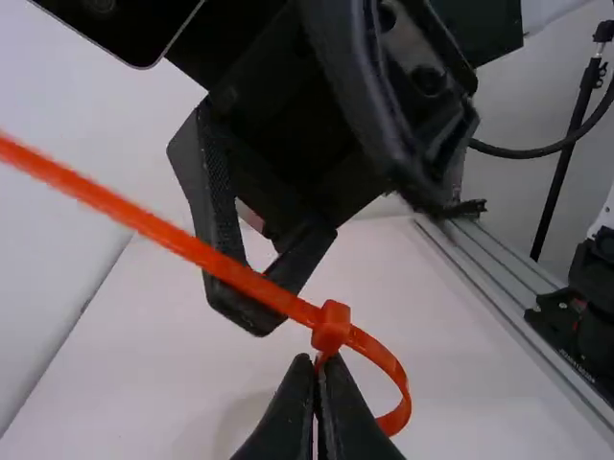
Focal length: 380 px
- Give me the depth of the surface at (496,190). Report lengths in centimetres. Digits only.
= 90.8
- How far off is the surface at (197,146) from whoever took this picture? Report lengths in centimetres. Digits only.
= 11.0
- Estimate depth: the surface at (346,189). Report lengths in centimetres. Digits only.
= 14.4
